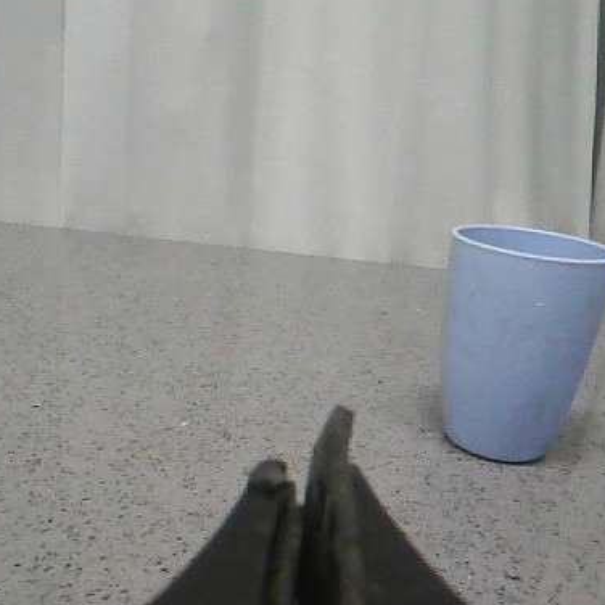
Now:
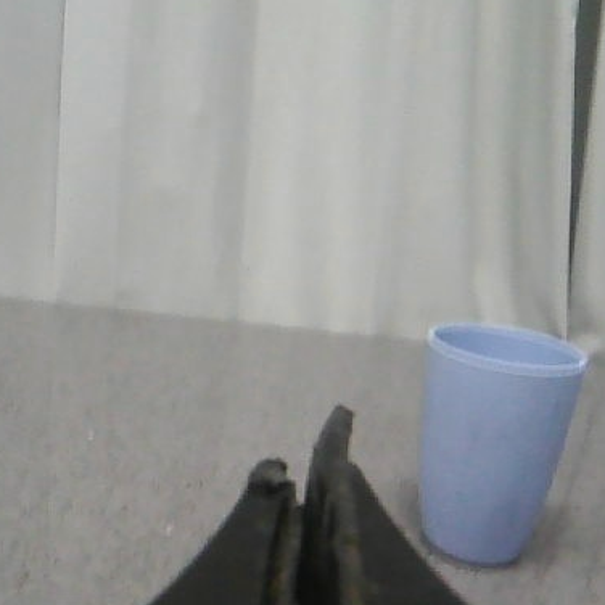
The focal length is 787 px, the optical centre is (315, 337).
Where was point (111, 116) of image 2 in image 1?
[118, 30]
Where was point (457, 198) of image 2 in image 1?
[477, 117]
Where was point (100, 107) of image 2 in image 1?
[106, 19]
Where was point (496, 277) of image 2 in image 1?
[515, 201]
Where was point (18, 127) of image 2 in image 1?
[22, 42]
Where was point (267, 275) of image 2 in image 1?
[280, 199]
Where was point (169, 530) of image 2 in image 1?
[184, 425]
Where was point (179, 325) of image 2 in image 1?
[190, 250]
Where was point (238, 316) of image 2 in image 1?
[250, 241]
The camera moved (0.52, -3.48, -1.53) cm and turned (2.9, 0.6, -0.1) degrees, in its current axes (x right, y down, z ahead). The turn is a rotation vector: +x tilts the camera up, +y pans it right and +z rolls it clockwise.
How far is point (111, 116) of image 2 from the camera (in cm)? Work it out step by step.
In image 1: (118, 30)
Lens distortion: small
Corrected for the turn = (118, 30) rotated by (-2.9, -0.6, 0.1) degrees = (113, 74)
Disparity in y = 74 - 116 = -42 px
Pixels from centre = 74 - 337 = -263 px
Depth = (focal length * move down - pixels from centre * move ahead) / disparity = (787 * (-3.48) - (-263) * (-1.53)) / (-42) = (-2738.76 - 402.39) / (-42) = -3141.15 / (-42) = 74.8 cm
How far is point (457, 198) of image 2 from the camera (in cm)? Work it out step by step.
In image 1: (477, 117)
Lens distortion: small
Corrected for the turn = (477, 117) rotated by (-2.9, -0.6, 0.1) degrees = (467, 160)
Disparity in y = 160 - 198 = -38 px
Pixels from centre = 160 - 337 = -177 px
Depth = (focal length * move down - pixels from centre * move ahead) / disparity = (787 * (-3.48) - (-177) * (-1.53)) / (-38) = (-2738.76 - 270.81) / (-38) = -3009.57 / (-38) = 79.2 cm
